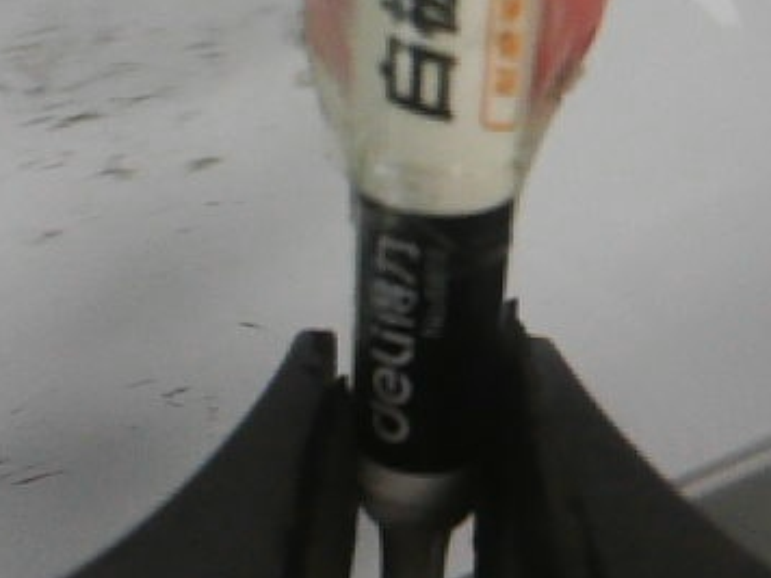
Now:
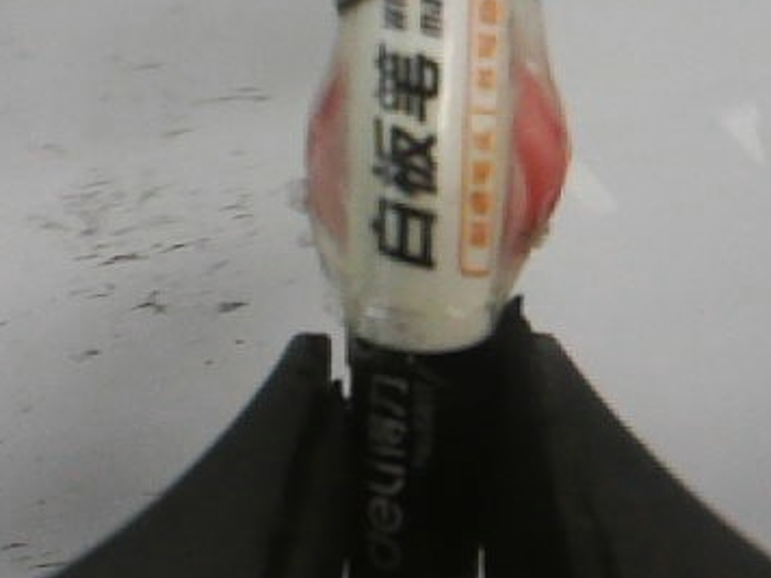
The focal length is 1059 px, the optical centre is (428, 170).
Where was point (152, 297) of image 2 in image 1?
[115, 162]
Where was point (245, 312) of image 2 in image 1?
[221, 169]
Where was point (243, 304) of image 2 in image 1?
[218, 159]
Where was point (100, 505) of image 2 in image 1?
[83, 407]
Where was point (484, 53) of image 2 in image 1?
moved
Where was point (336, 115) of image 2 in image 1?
moved
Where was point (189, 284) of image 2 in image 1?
[158, 143]
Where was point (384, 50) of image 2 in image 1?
moved
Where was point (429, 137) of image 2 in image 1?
moved
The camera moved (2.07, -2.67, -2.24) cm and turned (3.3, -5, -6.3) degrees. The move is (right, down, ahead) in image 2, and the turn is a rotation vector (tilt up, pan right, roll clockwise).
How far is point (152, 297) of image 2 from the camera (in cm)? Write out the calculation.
In image 1: (115, 162)
Lens distortion: small
Corrected for the turn = (115, 162) rotated by (-3.3, 5, 6.3) degrees = (212, 194)
Disparity in y = 194 - 297 = -103 px
Pixels from centre = 194 - 170 = 24 px
Depth = (focal length · move down - pixels from centre · move ahead) / disparity = (1059 · (-2.67) - 24 · (-2.24)) / (-103) = (-2827.53 - (-53.76)) / (-103) = -2773.77 / (-103) = 26.9 cm
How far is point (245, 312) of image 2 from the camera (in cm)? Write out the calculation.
In image 1: (221, 169)
Lens distortion: small
Corrected for the turn = (221, 169) rotated by (-3.3, 5, 6.3) degrees = (313, 212)
Disparity in y = 212 - 312 = -100 px
Pixels from centre = 212 - 170 = 42 px
Depth = (focal length · move down - pixels from centre · move ahead) / disparity = (1059 · (-2.67) - 42 · (-2.24)) / (-100) = (-2827.53 - (-94.08)) / (-100) = -2733.45 / (-100) = 27.3 cm
